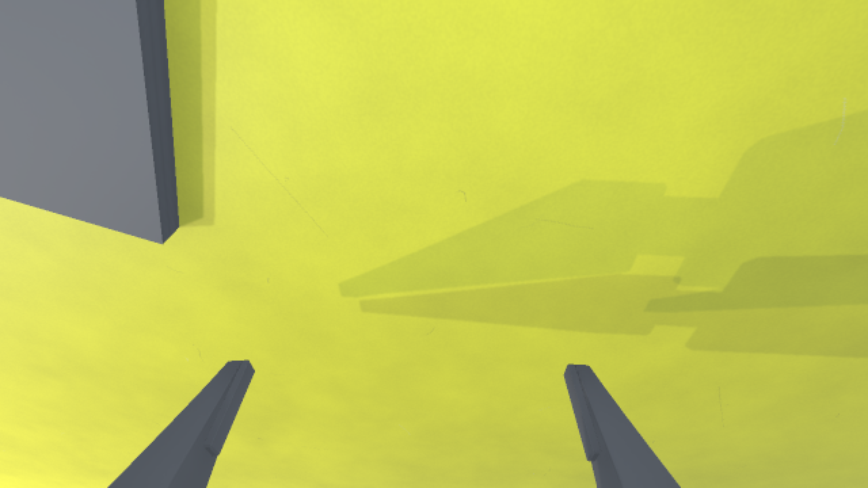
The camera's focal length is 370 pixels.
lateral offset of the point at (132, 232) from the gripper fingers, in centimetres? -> 8.0 centimetres left
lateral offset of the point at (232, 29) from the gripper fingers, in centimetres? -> 3.6 centimetres left
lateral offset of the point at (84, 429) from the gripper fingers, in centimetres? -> 20.4 centimetres left
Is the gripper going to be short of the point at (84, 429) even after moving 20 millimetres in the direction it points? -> yes
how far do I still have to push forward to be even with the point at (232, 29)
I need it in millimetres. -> 24 millimetres
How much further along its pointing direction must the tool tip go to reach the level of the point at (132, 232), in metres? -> 0.017 metres
